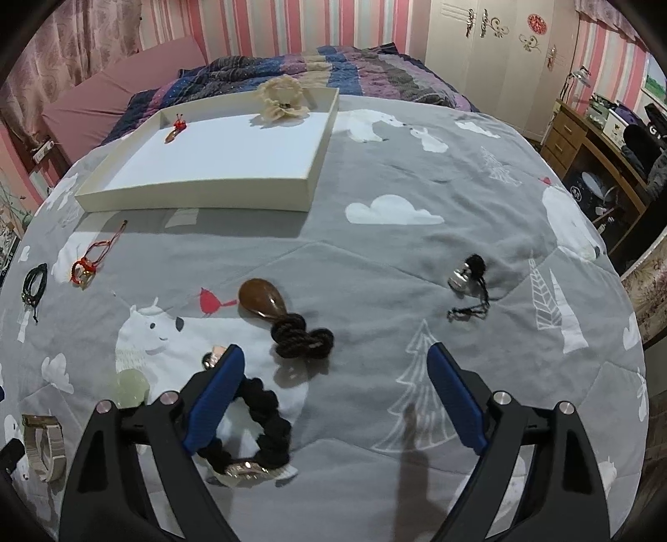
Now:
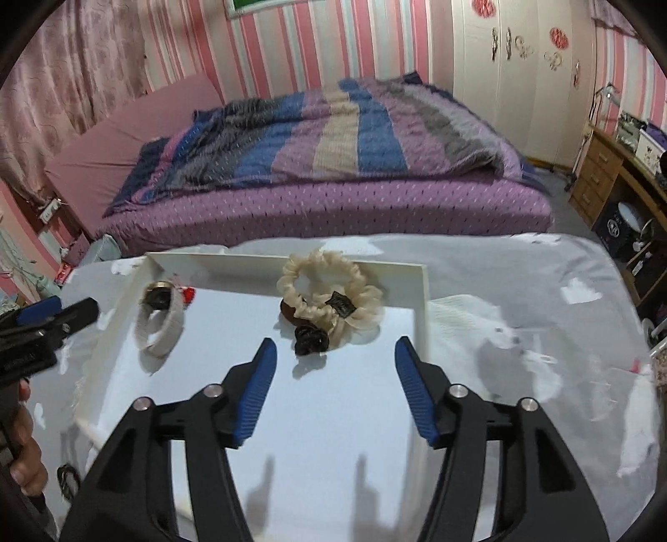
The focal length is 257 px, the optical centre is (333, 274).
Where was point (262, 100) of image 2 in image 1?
[245, 58]
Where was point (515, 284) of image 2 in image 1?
[410, 112]
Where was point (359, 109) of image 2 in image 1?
[332, 67]
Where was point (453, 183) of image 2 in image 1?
hidden
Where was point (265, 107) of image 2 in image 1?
[247, 63]
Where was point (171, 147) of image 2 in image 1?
[160, 96]
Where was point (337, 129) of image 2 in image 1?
[310, 79]
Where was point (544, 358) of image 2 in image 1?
[430, 137]
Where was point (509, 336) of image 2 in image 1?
[399, 124]
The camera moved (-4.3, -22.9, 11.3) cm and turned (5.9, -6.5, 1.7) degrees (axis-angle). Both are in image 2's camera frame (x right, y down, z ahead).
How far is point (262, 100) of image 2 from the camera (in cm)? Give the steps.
Same point in image 1: (245, 58)
Lens distortion: too large to triangulate
Depth by eye ≈ 128.8 cm
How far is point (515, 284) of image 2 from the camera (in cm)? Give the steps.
Same point in image 1: (410, 112)
Lens distortion: too large to triangulate
Depth by eye ≈ 22.2 cm
